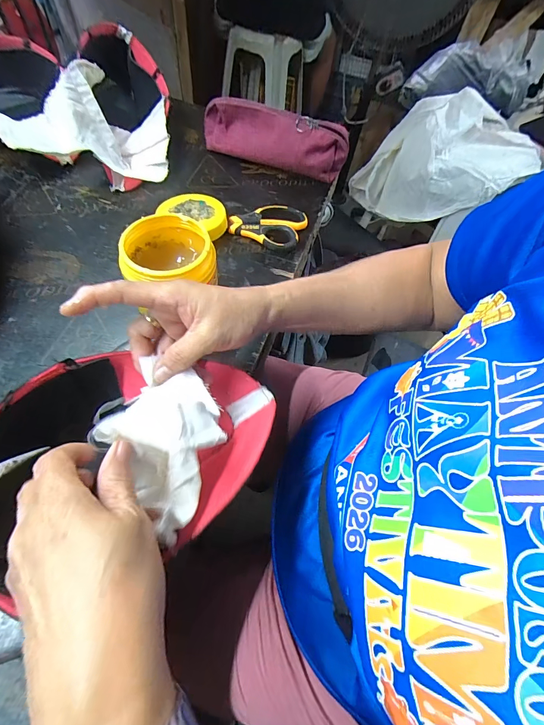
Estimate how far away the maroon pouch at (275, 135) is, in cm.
53.5
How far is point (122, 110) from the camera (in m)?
0.458
